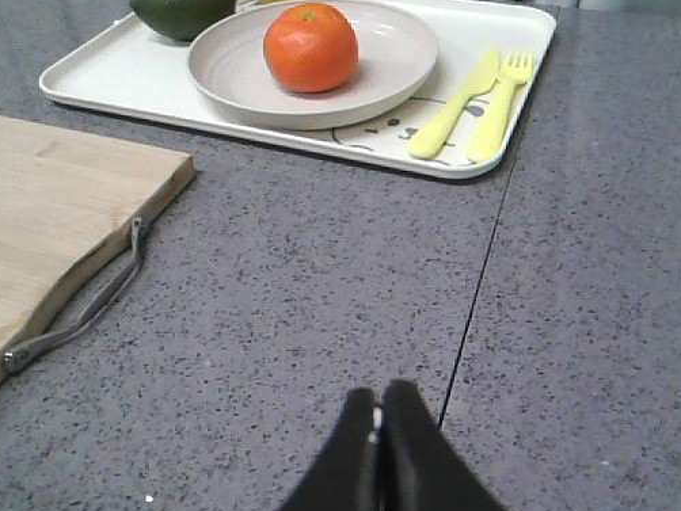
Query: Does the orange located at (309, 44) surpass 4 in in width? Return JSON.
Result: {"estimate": false}
